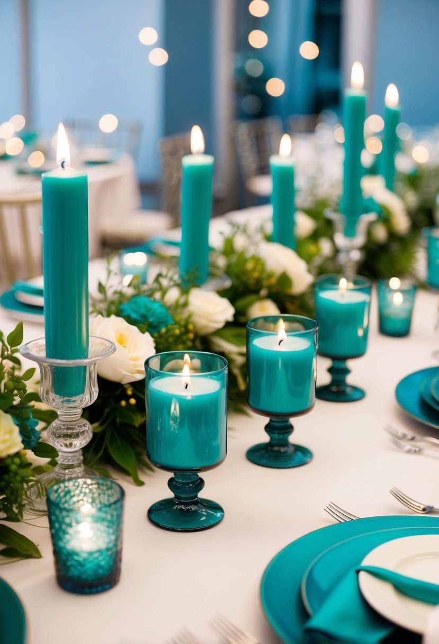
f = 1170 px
Looking at the pillar candle in glass at (x=65, y=267), how wide is it in mm?

To grasp the pillar candle in glass at (x=65, y=267), the gripper must open about 33 millimeters.

For the log: distance between the white rose at (x=124, y=349) and the green leaf at (x=123, y=455) in mm?

The 3D distance between the white rose at (x=124, y=349) and the green leaf at (x=123, y=455) comes to 94 millimeters.

Please work out how wide the teal glass goblet candle holder at (x=186, y=432) is. Answer in mm.

The teal glass goblet candle holder at (x=186, y=432) measures 62 millimeters across.

I need the length of the clear glass candlestick holder at (x=66, y=410). Answer in mm.

Judging from the image, the clear glass candlestick holder at (x=66, y=410) is about 143 millimeters long.

How long is the pillar candle in glass at (x=65, y=267), as best you can tell in mm?

The maximum extent of the pillar candle in glass at (x=65, y=267) is roughly 207 millimeters.

